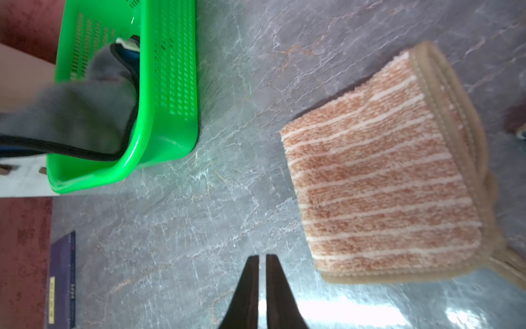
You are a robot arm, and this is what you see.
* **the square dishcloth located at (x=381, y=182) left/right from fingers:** right: 0.089 m
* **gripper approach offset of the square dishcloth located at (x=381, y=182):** 0.054 m
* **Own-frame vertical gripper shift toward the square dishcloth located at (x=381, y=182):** up
